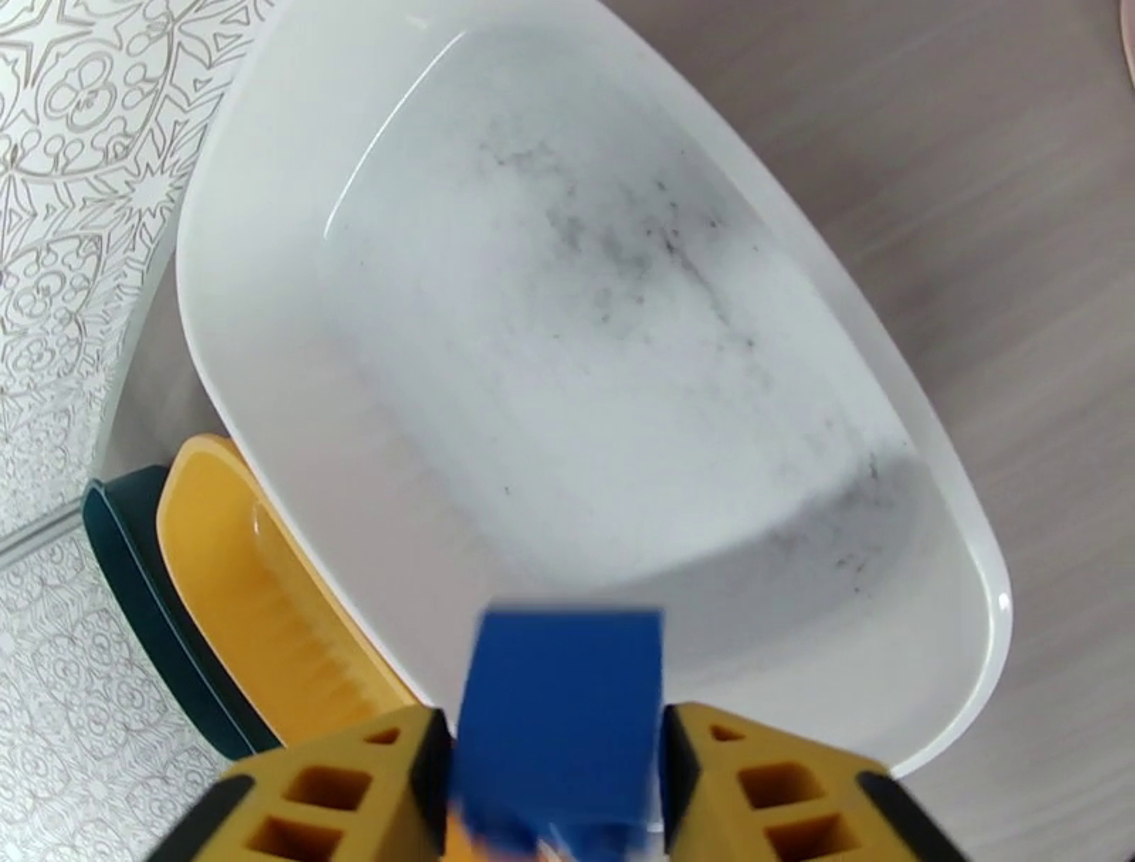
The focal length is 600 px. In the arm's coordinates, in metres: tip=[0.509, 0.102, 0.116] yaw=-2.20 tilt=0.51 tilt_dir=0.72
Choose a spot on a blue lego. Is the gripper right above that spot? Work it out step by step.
Blue lego: at (561, 708)
Where the gripper would land: (575, 733)
Offset right in the image ≈ -0.001 m
Offset up in the image ≈ 0.008 m
Image right, in the arm's axes = (cos(yaw), sin(yaw)) = (cos(-2.20), sin(-2.20)) = (-0.589, -0.808)
Image up, in the arm's axes = (-sin(yaw), cos(yaw)) = (0.808, -0.589)
Move = offset right × image right + offset up × image up = -0.001 × (-0.589, -0.808) + 0.008 × (0.808, -0.589) = (0.007, -0.004) m
Target = tip + move = (0.509, 0.102) + (0.007, -0.004) = (0.516, 0.098) m
Distance to move = √(0.007² + (-0.004)²) = 0.008 m
Lined up (within 0.02 m)? 0.008 < 0.02, so yes
